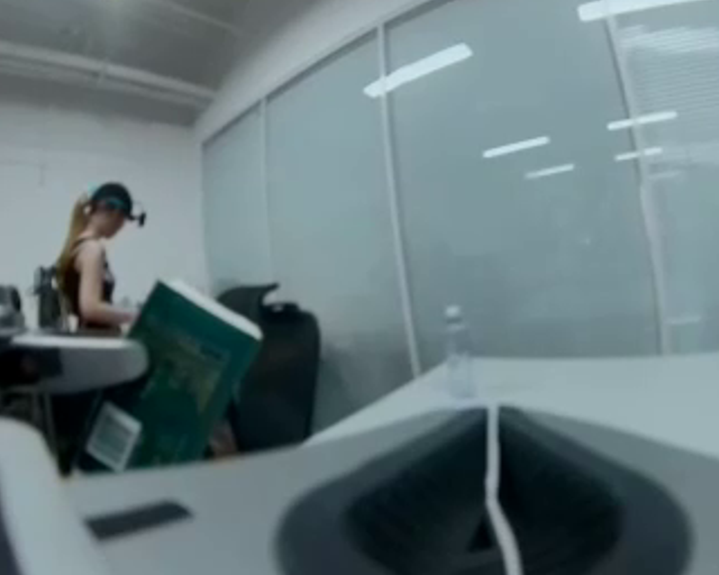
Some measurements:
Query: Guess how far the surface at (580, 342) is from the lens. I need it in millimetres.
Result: 1045 mm
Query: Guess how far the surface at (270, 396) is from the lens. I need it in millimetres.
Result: 1065 mm
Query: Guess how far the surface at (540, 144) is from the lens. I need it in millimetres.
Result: 1048 mm
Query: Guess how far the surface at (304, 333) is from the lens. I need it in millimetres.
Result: 958 mm
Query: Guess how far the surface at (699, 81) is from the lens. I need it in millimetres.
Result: 594 mm
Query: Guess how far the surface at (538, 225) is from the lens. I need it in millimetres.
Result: 1101 mm
